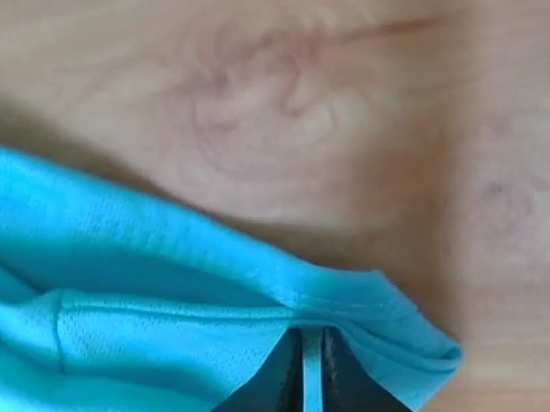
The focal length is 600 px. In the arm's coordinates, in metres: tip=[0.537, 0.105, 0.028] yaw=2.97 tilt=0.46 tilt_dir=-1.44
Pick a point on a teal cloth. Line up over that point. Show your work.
Teal cloth: pixel (22, 301)
Going straight down, the gripper lands at: (315, 337)
Offset right in the picture ≈ -0.076 m
Offset up in the picture ≈ 0.007 m
Picture right, in the arm's axes = (cos(yaw), sin(yaw)) = (cos(2.97), sin(2.97)) = (-0.985, 0.171)
Picture up, in the arm's axes = (-sin(yaw), cos(yaw)) = (-0.171, -0.985)
Move = offset right × picture right + offset up × picture up = -0.076 × (-0.985, 0.171) + 0.007 × (-0.171, -0.985) = (0.074, -0.020) m
Goal = tip + move = (0.537, 0.105) + (0.074, -0.020) = (0.611, 0.085) m
Distance to move = √(0.074² + (-0.020)²) = 0.077 m
Lined up before the move (within 0.02 m)? 0.077 ≥ 0.02, so no
